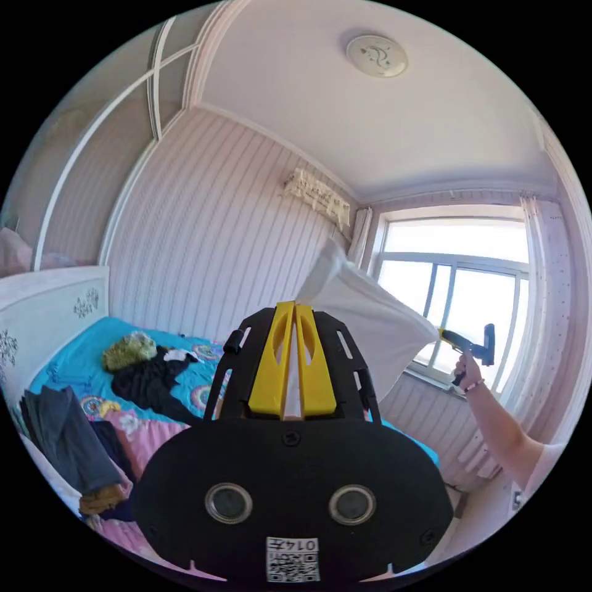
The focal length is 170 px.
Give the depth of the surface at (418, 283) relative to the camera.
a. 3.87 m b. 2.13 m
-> b
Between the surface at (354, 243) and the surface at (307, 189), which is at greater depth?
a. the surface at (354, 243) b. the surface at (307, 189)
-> a
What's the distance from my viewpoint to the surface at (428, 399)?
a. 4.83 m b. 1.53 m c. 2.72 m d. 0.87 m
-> b
